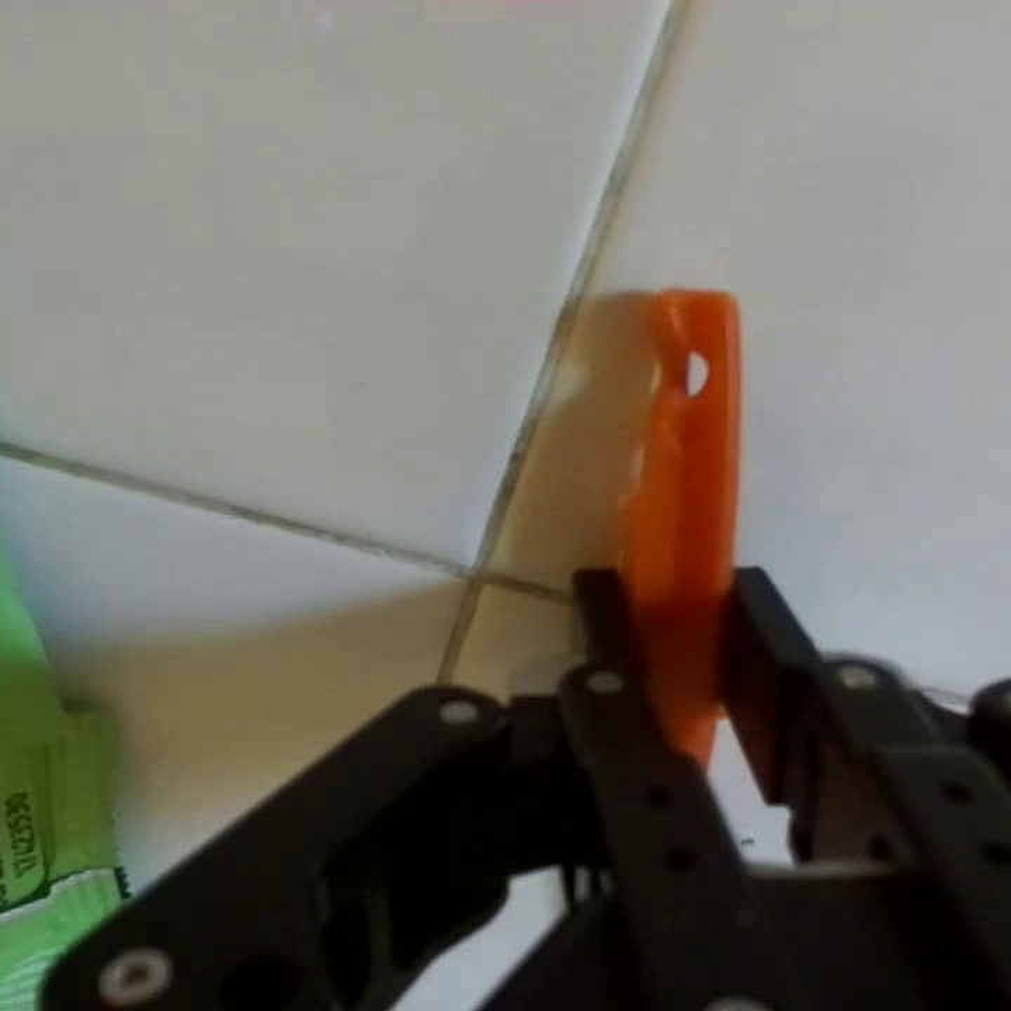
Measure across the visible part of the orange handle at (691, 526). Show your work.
Actual span: about 1.7 cm
Endpoints: (623, 523), (735, 529)
Span in the image = sqrt((735 - 623)^2 + (529 - 523)^2) = 112 px
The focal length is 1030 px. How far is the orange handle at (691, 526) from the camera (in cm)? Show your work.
Depth = focal length * actual span / span in the image = 1030 * 1.7 / 112 = 15.6 cm
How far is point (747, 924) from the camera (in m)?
0.079
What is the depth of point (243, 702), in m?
0.190
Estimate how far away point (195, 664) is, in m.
0.186
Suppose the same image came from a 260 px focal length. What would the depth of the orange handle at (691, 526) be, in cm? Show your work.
Depth = focal length * actual span / span in the image = 260 * 1.7 / 112 = 3.9 cm
